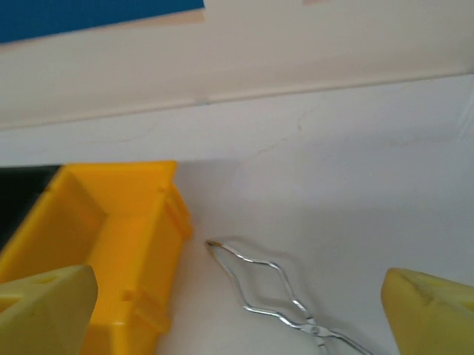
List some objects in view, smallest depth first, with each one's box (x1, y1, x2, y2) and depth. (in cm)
- metal crucible tongs: [206, 240, 375, 355]; 21.7 cm
- yellow plastic bin: [0, 162, 192, 355]; 32.0 cm
- black plastic bin: [0, 166, 60, 249]; 32.6 cm

